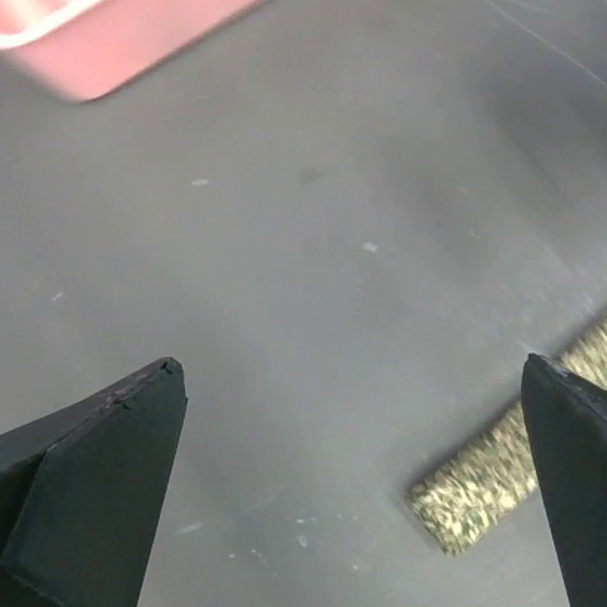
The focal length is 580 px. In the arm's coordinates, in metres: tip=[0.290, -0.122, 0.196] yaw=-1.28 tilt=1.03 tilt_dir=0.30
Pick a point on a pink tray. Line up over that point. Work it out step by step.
Pink tray: at (133, 28)
Spot straight below the gripper: (358, 381)
Gap right in the picture ≈ -0.117 m
Gap up in the picture ≈ 0.182 m
Picture right, in the arm's axes = (cos(yaw), sin(yaw)) = (cos(-1.28), sin(-1.28)) = (0.287, -0.958)
Picture up, in the arm's axes = (-sin(yaw), cos(yaw)) = (0.958, 0.287)
Move = gap right * picture right + gap up * picture up = -0.117 * (0.287, -0.958) + 0.182 * (0.958, 0.287) = (0.141, 0.164) m
Goal = tip + move = (0.290, -0.122) + (0.141, 0.164) = (0.431, 0.042) m
Length of the move = sqrt(0.141^2 + 0.164^2) = 0.216 m
Lined up before moving (within 0.02 m)? 0.216 >= 0.02, so no
